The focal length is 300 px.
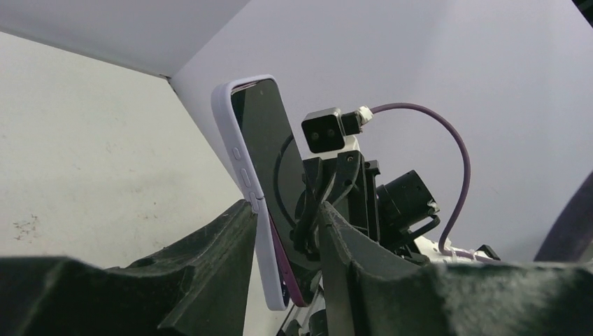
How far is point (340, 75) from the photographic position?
818 mm

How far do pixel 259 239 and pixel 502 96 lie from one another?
0.809m

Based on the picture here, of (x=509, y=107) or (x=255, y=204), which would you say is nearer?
(x=255, y=204)

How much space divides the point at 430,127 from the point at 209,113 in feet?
2.063

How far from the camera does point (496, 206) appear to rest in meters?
0.769

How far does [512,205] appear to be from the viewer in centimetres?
76.0

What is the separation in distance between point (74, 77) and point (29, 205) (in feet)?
1.019

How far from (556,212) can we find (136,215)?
3.093 feet

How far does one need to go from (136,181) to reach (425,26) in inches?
29.88

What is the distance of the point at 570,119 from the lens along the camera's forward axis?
71.3 centimetres

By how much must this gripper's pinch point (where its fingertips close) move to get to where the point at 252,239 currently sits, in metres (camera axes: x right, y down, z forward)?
(-0.014, 0.014, -0.012)

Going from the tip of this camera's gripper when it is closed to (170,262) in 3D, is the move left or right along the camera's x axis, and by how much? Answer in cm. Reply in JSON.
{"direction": "left", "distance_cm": 2.5}

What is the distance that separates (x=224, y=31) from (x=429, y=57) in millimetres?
573

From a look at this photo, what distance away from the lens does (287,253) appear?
0.184 metres

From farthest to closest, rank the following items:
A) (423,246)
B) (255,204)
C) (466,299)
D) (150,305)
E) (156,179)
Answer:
(156,179), (423,246), (255,204), (150,305), (466,299)

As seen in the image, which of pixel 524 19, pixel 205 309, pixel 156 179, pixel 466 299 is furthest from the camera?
pixel 524 19

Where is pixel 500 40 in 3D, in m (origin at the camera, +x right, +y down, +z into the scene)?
(0.501, -0.320, 0.729)

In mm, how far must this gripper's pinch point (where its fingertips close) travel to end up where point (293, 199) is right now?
61

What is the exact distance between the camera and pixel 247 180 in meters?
0.162

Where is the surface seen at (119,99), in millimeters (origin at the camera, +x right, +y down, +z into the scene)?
(-376, -156, 643)

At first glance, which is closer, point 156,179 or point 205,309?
point 205,309

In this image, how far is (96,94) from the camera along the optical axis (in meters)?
0.593

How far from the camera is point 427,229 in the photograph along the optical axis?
0.368 m

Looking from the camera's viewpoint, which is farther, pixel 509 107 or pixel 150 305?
pixel 509 107

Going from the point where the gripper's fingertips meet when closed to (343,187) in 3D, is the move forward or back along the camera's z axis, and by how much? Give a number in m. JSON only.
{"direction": "forward", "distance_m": 0.114}

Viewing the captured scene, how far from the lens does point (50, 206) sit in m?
0.390

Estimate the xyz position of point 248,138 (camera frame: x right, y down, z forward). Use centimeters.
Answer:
(-2.5, -1.8, 16.2)
